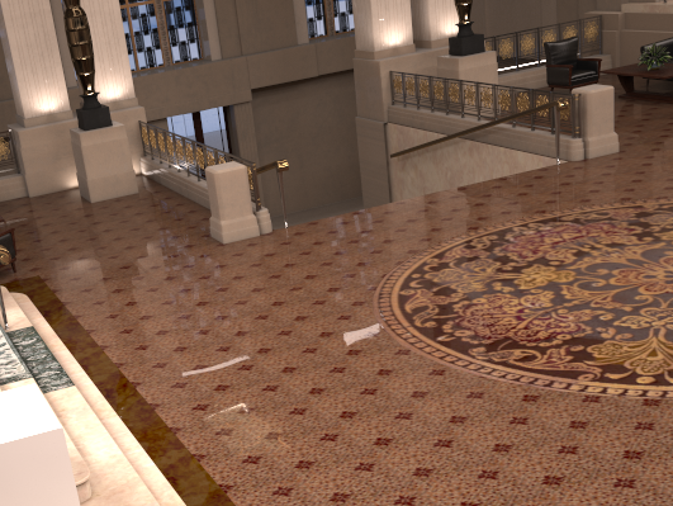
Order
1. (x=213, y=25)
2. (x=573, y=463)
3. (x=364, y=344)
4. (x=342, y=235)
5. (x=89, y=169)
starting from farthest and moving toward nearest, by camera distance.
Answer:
(x=213, y=25)
(x=89, y=169)
(x=342, y=235)
(x=364, y=344)
(x=573, y=463)

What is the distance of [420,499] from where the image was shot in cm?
655

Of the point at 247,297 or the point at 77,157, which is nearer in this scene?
the point at 247,297

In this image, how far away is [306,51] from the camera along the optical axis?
25.3 meters

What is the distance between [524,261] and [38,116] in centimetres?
886

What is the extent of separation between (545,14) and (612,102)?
29.3 ft

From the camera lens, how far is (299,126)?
2625 centimetres

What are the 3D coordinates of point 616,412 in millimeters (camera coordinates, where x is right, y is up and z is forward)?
(1828, -1049, 7426)

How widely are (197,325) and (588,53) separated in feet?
43.4

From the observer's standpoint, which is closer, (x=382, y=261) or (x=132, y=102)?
(x=382, y=261)

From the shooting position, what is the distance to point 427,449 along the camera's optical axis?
7.18m

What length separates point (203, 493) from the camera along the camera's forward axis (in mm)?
6874

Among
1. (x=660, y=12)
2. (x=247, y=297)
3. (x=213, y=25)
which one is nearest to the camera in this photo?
(x=247, y=297)

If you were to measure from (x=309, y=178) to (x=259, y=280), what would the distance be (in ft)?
51.0

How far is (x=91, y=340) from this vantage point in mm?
10009

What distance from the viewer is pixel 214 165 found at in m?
12.9

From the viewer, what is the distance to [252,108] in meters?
25.7

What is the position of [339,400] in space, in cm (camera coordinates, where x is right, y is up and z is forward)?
(2, -106, 810)

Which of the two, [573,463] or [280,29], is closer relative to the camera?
[573,463]

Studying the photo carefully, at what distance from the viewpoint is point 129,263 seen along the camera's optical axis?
12430mm

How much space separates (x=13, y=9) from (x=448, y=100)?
645 centimetres

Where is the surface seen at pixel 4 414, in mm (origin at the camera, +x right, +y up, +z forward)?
(-1944, -926, 6360)

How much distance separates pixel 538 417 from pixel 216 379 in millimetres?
2614
